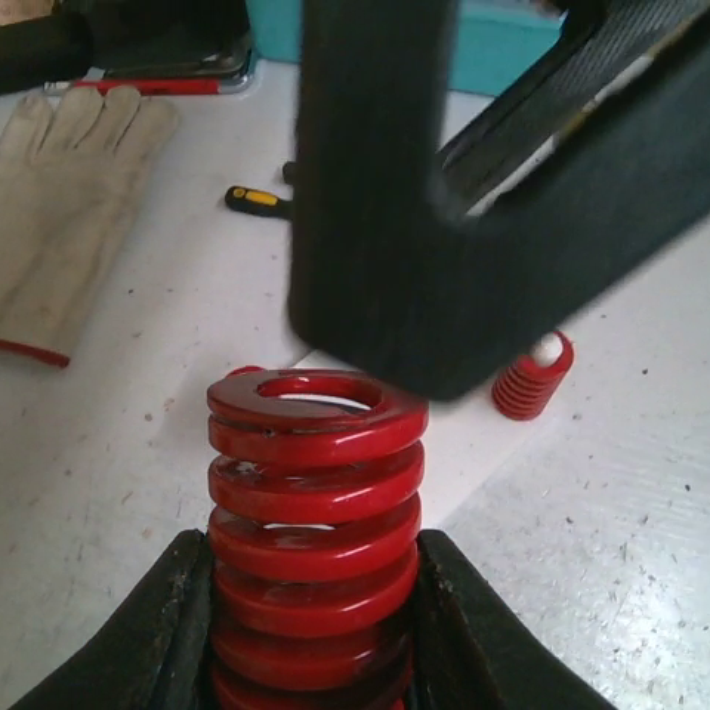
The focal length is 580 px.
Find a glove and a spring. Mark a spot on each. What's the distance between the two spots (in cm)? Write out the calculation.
Glove: pixel (39, 222), depth ≈ 40.2 cm
Spring: pixel (314, 503), depth ≈ 7.4 cm
Difference across the image ≈ 22.5 cm
Depth difference = 40.2 - 7.4 = 32.8 cm
Total distance = sqrt(difference across the image^2 + depth difference^2) = sqrt(22.5^2 + 32.8^2) = 39.8 cm
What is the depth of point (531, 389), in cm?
28.7
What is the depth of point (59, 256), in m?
0.384
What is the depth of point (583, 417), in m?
0.333
